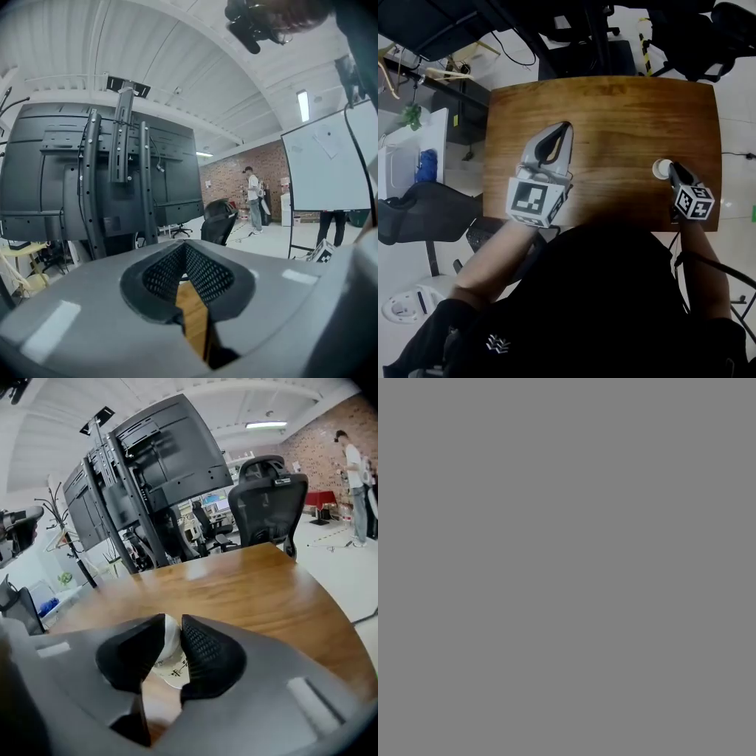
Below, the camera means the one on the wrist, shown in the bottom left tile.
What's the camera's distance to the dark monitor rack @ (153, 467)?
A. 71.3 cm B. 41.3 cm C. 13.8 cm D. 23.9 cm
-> B. 41.3 cm
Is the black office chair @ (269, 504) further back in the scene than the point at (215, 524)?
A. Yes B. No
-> B. No
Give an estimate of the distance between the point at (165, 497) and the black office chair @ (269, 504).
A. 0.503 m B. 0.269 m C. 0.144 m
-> A. 0.503 m
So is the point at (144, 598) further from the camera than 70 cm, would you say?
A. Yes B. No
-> B. No
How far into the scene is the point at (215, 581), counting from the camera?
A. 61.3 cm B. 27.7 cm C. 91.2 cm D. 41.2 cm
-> B. 27.7 cm
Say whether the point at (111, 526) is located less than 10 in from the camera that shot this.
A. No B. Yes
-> A. No
